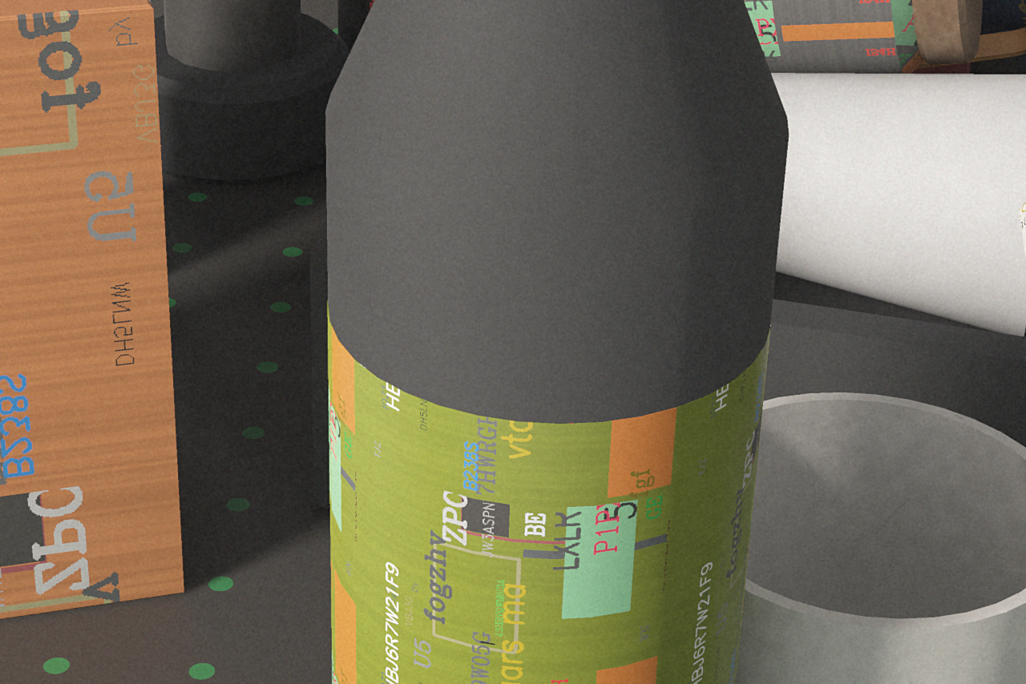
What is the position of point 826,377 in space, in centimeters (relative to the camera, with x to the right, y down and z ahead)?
(7.4, 0.8, 55.6)

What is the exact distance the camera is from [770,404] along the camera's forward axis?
51.8cm

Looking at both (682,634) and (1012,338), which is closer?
(682,634)

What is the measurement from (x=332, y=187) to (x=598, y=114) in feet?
0.17

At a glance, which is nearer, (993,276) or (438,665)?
(438,665)

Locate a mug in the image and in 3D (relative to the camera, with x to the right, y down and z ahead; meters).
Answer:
(884, 546), at (0.085, 0.047, 0.539)

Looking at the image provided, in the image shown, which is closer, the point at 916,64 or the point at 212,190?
the point at 916,64

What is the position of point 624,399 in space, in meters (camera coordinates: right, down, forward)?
(0.018, 0.009, 0.374)

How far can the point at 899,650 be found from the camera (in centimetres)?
45.3

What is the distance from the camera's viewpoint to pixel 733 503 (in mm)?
404

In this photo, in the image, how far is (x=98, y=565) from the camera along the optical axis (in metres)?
0.57

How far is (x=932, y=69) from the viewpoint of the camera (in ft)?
2.65

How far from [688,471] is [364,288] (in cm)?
6.1

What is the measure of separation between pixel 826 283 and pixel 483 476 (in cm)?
32.4

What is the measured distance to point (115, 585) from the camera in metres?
0.57

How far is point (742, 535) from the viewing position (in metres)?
0.41

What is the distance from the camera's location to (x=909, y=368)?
0.55m

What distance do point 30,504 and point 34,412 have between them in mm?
25
